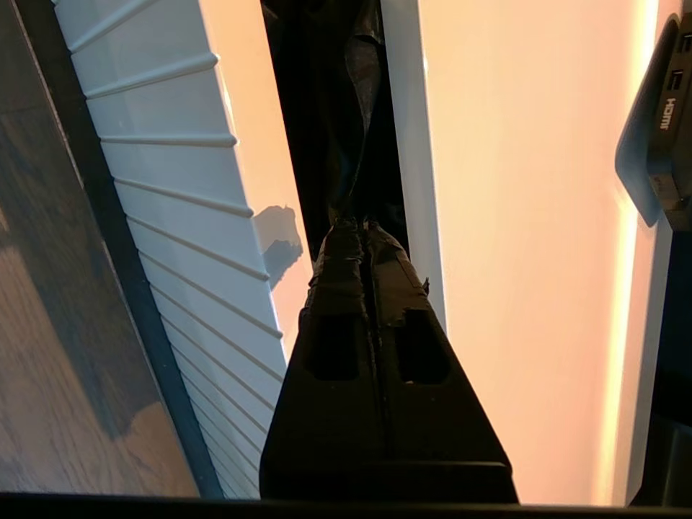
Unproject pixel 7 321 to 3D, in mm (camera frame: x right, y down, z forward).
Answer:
(-344, 63, 449)

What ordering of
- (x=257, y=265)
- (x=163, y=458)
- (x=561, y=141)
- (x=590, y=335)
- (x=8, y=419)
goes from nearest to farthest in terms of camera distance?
1. (x=257, y=265)
2. (x=561, y=141)
3. (x=590, y=335)
4. (x=8, y=419)
5. (x=163, y=458)

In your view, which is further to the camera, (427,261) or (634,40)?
(634,40)

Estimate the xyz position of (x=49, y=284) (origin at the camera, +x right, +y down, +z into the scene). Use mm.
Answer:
(-311, 26, 467)

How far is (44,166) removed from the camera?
0.44 meters

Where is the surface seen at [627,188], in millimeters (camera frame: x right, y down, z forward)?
(189, -48, 324)

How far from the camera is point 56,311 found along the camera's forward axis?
0.48m

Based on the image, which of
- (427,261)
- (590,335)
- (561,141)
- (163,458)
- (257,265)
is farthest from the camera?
(163,458)

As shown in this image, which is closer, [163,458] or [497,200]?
[497,200]

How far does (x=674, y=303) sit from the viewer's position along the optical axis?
474mm

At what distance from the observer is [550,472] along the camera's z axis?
0.35 meters

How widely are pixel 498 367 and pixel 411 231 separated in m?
0.11

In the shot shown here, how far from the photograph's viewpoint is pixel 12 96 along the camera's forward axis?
41.6 centimetres

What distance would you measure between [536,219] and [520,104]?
0.07 m

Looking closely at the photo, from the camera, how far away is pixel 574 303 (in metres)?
0.31

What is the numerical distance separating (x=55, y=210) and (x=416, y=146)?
1.392ft

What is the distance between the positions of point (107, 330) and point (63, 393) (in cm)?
8.2

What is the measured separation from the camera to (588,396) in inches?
14.26

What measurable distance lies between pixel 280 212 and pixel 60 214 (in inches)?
16.23

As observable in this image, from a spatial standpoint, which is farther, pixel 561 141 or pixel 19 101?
pixel 19 101

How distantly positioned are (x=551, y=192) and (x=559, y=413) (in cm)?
16.4

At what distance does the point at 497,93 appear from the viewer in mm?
210

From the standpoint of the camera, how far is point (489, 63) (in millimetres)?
201
